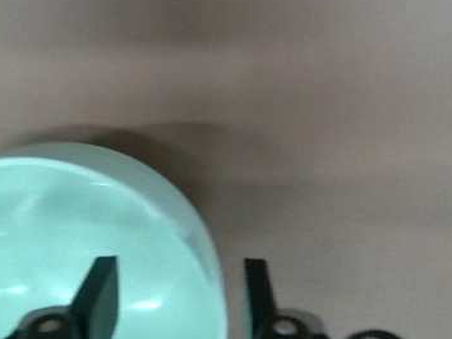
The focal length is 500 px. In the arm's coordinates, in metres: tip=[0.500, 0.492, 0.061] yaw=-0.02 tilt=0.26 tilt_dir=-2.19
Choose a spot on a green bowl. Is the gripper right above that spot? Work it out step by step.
Green bowl: at (0, 241)
Where the gripper would land: (192, 252)
Error right in the picture ~ -0.093 m
Error up in the picture ~ -0.018 m, after correcting for the viewing angle (in raw pixels, the point is above the landing spot)
Picture right, in the arm's axes = (cos(yaw), sin(yaw)) = (cos(-0.02), sin(-0.02)) = (1.000, -0.020)
Picture up, in the arm's axes = (-sin(yaw), cos(yaw)) = (0.020, 1.000)
Move = error right * picture right + error up * picture up = -0.093 * (1.000, -0.020) + (-0.018) * (0.020, 1.000) = (-0.093, -0.016) m
Target = tip + move = (0.500, 0.492) + (-0.093, -0.016) = (0.407, 0.476) m
Length of the move = sqrt((-0.093)**2 + (-0.016)**2) = 0.094 m
Lined up (within 0.02 m)? 0.094 >= 0.02, so no
